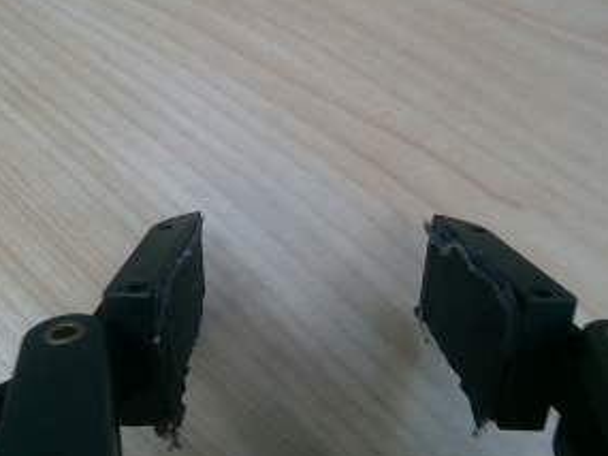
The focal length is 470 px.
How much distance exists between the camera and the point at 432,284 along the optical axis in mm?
93

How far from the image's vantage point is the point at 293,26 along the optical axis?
16.2 centimetres

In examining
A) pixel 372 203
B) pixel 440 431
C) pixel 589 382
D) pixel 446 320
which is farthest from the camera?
pixel 372 203

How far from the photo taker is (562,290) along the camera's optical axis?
0.07 metres

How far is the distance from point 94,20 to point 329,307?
0.12 metres

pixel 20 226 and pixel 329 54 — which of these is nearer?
pixel 20 226

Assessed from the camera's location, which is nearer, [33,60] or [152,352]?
[152,352]

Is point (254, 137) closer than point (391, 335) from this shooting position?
No

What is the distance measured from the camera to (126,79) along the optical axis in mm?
142

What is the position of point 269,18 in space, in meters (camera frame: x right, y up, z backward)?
(-0.012, 0.074, -0.162)

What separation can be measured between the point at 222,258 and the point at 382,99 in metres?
0.07

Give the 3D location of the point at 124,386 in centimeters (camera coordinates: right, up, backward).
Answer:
(-2.7, -2.4, -6.8)

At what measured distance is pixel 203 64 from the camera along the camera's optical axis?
0.487ft

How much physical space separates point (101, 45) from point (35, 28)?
0.02 metres

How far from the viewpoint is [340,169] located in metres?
0.14

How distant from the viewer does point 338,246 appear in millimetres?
125

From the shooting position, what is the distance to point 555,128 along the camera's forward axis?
6.11 inches

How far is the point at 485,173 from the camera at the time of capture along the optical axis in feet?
0.47

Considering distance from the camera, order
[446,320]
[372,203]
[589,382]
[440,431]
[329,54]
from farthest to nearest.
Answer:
[329,54], [372,203], [440,431], [446,320], [589,382]

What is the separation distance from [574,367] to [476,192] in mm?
78

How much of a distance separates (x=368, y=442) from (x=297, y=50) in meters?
0.12

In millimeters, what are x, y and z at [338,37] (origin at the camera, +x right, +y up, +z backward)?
(12, 66, -162)

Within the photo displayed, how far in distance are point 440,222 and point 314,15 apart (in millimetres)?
105
